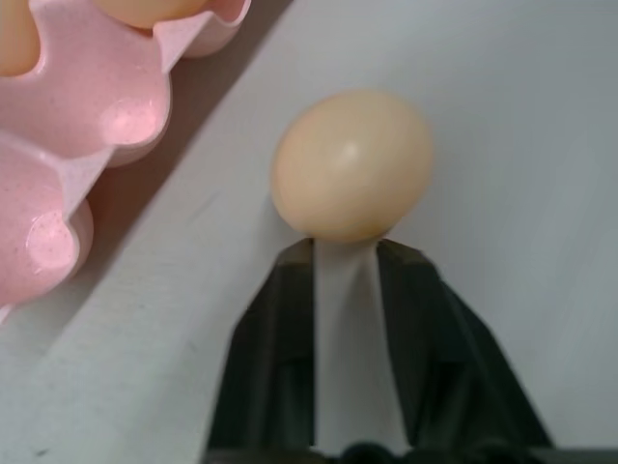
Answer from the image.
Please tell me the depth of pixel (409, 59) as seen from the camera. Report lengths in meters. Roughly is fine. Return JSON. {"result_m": 0.13}
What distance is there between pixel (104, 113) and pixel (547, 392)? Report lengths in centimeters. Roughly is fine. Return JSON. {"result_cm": 15}
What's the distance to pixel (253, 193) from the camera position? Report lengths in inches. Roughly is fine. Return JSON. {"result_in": 5}
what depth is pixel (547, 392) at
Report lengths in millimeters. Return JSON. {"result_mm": 93}
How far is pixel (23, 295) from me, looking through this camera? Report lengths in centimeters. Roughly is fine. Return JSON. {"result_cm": 9}
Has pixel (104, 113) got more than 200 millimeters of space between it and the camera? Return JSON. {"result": false}
